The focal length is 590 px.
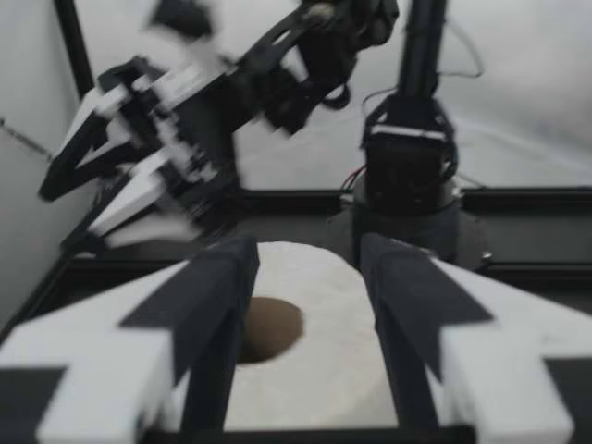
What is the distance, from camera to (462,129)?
0.772 meters

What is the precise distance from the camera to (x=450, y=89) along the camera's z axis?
748mm
